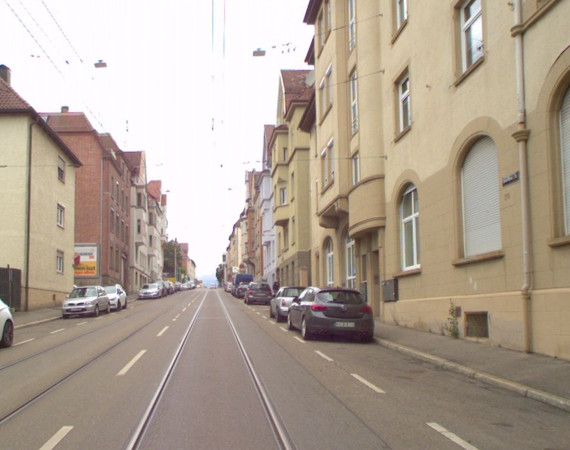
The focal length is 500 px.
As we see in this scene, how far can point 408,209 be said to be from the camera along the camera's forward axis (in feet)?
57.0

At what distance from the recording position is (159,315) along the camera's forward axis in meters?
22.1

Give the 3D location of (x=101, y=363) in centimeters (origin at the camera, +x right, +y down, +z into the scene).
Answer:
(-348, 258, 883)

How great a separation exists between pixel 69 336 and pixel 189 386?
7.75m

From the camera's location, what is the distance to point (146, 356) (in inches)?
387

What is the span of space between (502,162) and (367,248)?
8.53 metres

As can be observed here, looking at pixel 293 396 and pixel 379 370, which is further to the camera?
pixel 379 370

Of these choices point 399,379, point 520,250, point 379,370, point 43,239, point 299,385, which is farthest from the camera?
point 43,239

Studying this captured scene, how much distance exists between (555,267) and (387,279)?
27.2 ft

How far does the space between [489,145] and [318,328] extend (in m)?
5.67

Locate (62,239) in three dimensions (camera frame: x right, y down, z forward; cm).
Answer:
(-1353, 80, 2859)

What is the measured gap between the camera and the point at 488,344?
11.3m

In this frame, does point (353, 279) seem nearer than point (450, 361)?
No

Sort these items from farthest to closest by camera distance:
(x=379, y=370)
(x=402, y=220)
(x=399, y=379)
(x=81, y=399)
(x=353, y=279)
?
(x=353, y=279)
(x=402, y=220)
(x=379, y=370)
(x=399, y=379)
(x=81, y=399)

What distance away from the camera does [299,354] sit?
10644 mm

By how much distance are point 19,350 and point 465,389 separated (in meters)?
8.97

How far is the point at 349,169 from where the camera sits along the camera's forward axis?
20699mm

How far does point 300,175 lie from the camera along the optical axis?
3575 centimetres

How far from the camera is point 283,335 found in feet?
47.0

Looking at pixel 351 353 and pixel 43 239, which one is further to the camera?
pixel 43 239

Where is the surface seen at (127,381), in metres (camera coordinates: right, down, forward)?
(-2.46, 2.40, 7.31)

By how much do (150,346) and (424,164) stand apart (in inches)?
359

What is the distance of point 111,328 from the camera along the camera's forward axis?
1587 cm
